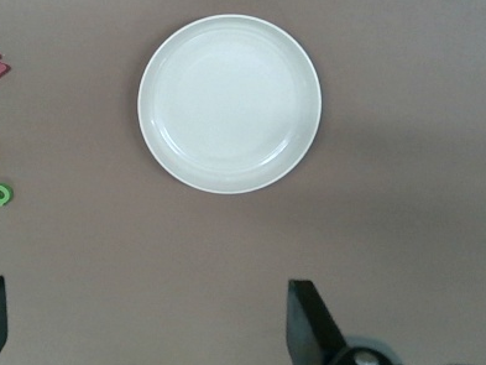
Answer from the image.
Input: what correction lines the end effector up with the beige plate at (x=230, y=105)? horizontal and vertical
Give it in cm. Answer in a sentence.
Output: You point straight at the beige plate at (x=230, y=105) after moving 6.9 cm right and 2.7 cm up.
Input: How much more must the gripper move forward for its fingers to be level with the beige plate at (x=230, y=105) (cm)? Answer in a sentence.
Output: Ignoring sideways offset, the beige plate at (x=230, y=105) is ahead of the fingertips along the gripper's axis by 38.2 cm.
